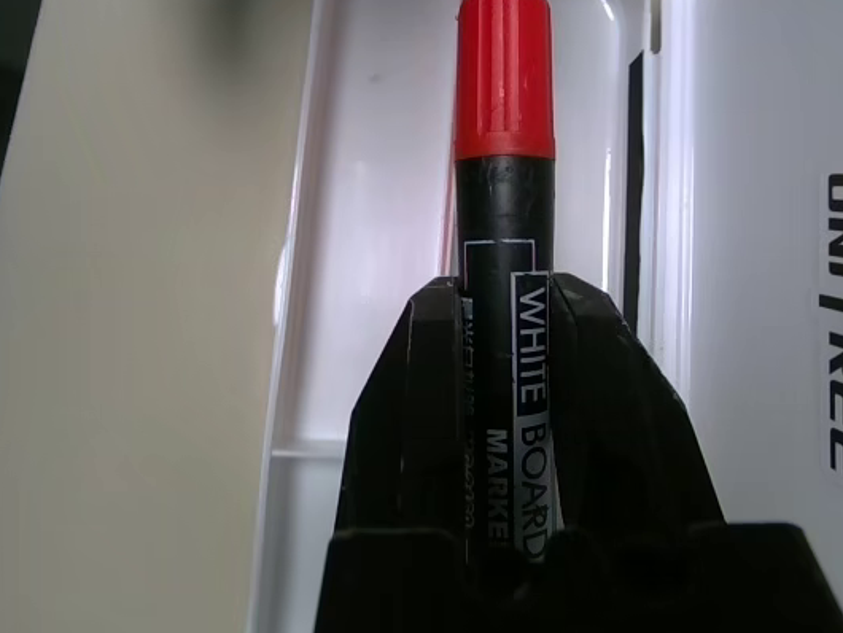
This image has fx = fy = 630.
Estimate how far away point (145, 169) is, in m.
0.16
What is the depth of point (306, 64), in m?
0.17
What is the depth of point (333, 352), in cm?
15.2
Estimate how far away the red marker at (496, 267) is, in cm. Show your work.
Actual size ≈ 1.6 cm
Edges: (460, 268), (551, 267)
Size in pixels = √((551 − 460)² + (268 − 267)²) = 91 px
Depth = focal length × actual size / size in pixels = 630 × 1.6 / 91 = 11.1 cm
